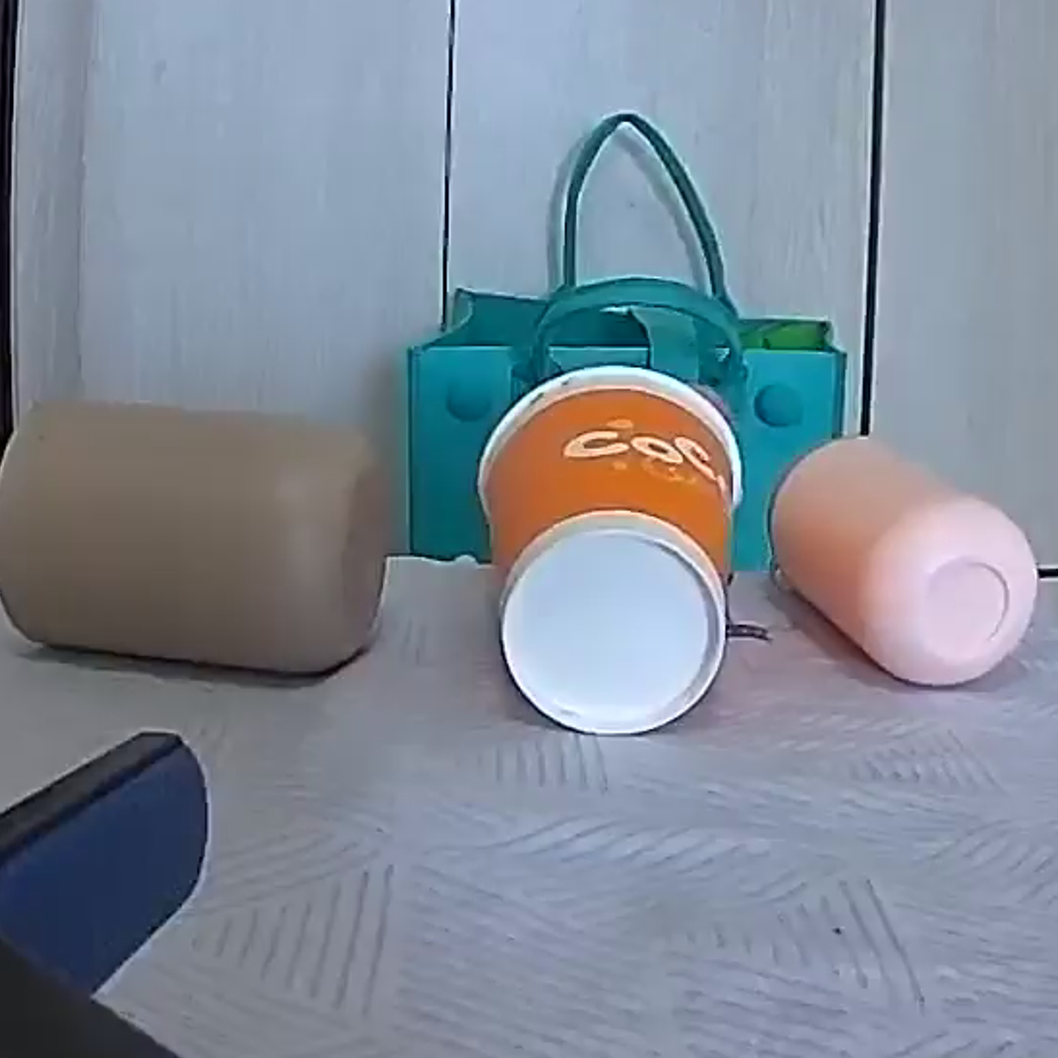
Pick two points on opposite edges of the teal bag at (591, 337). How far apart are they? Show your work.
True size ≈ 29.1 cm
Edge pixels: (442, 332), (837, 346)
Size in pixels = sqrt((837 - 442)^2 + (346 - 332)^2) = 395 px
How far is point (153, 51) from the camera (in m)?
1.048
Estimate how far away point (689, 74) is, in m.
1.127
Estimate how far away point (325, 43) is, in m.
1.073
